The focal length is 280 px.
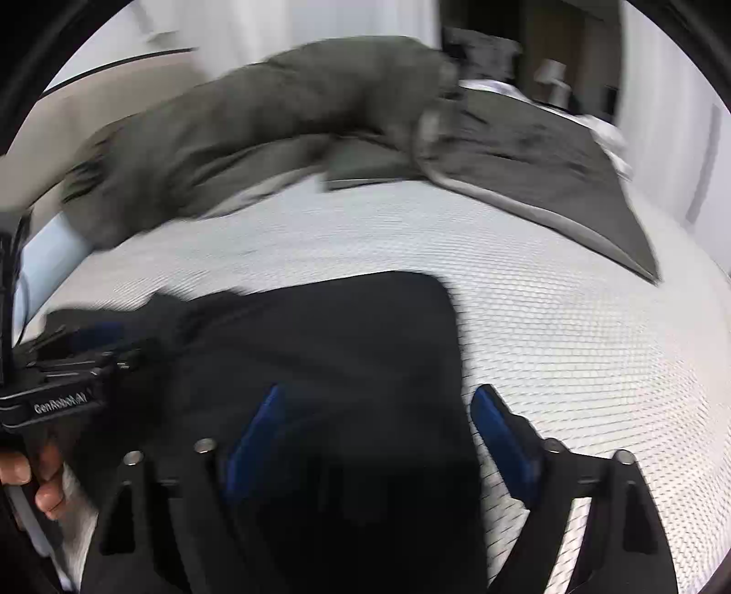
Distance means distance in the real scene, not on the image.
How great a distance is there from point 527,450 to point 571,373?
202 mm

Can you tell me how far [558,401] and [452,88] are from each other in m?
0.561

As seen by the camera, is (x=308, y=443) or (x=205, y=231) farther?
(x=205, y=231)

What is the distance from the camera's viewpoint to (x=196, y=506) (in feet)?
0.138

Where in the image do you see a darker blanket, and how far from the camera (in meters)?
(526, 151), 0.478 meters

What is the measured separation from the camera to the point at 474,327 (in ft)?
0.819

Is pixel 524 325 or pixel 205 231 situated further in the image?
pixel 205 231

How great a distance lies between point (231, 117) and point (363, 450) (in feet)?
2.136

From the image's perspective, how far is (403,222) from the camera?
387 millimetres

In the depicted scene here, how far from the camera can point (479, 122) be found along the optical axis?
538 mm

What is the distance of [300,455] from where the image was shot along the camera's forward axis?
141mm

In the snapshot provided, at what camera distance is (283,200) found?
1.497 feet

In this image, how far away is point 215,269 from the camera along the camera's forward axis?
1.117 feet

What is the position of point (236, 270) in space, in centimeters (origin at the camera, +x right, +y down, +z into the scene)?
(-18.5, -5.6, 33.5)

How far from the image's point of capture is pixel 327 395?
17.1 centimetres

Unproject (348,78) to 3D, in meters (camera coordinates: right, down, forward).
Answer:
(-0.061, -0.510, 0.448)

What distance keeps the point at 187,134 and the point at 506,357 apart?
674mm

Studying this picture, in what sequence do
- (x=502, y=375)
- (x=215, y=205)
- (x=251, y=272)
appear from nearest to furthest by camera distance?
(x=502, y=375), (x=251, y=272), (x=215, y=205)
